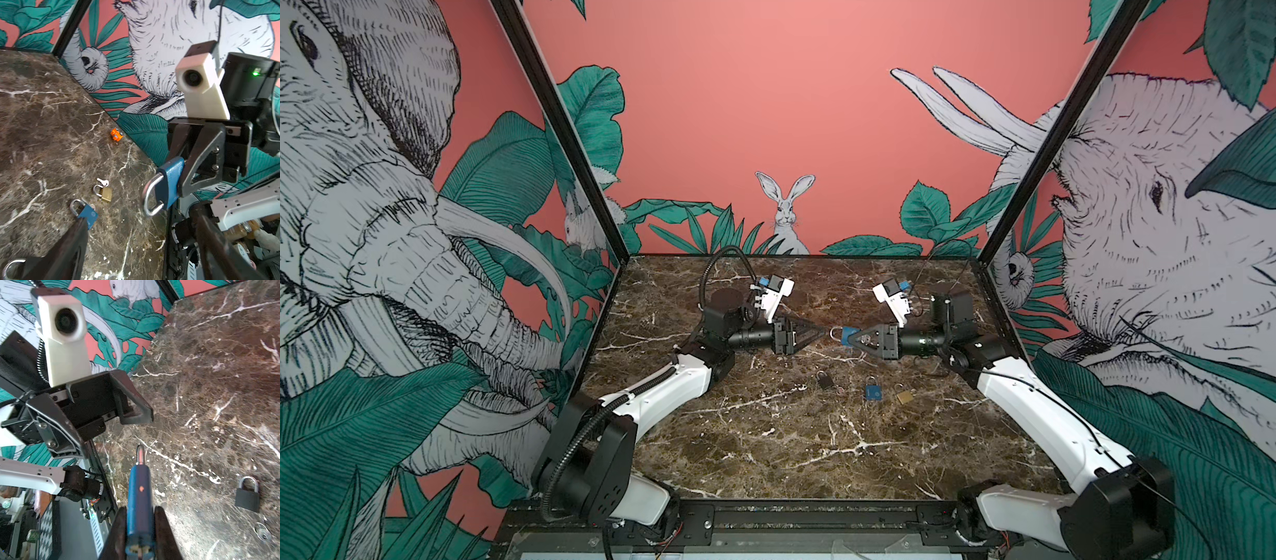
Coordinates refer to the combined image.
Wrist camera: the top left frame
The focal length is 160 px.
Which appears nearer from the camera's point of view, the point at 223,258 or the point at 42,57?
the point at 223,258

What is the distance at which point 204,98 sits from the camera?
0.180 meters

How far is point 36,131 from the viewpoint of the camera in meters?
0.377

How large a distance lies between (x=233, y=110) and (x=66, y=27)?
27.89 inches

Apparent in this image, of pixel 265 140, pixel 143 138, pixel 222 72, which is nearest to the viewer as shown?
pixel 222 72

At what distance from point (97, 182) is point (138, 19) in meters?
0.564

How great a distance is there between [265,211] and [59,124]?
567 mm

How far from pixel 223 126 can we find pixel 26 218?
0.331 metres

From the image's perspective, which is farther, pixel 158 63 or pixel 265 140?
pixel 158 63

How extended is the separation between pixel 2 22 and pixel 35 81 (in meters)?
0.174

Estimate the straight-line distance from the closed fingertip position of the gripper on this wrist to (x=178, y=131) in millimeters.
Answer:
123

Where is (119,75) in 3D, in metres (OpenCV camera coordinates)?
(-0.089, -0.263, 0.673)

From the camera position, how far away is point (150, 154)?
779 millimetres

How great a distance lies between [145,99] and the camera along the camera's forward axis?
2.246ft

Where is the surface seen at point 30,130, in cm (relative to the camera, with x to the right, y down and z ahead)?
(-25.7, -2.1, 36.8)

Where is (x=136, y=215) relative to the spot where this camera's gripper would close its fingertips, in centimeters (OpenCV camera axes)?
(-1.0, 14.9, 35.2)

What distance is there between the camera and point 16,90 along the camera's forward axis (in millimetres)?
403

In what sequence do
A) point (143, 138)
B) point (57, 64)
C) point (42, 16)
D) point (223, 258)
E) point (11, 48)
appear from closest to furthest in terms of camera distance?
point (223, 258), point (11, 48), point (42, 16), point (57, 64), point (143, 138)

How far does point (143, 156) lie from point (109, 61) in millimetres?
406

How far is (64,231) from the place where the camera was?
29.9cm

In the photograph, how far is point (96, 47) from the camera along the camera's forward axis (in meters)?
0.653

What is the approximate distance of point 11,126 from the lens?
0.342m

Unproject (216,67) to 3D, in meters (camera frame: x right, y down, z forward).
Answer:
(0.081, -0.072, 0.164)

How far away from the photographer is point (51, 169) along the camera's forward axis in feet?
1.148

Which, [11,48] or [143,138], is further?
[143,138]

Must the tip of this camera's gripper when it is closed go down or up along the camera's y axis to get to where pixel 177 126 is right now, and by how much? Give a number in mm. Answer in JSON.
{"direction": "up", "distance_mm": 64}

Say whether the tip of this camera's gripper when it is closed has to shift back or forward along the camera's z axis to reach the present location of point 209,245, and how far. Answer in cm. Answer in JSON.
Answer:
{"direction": "back", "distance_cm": 1.7}
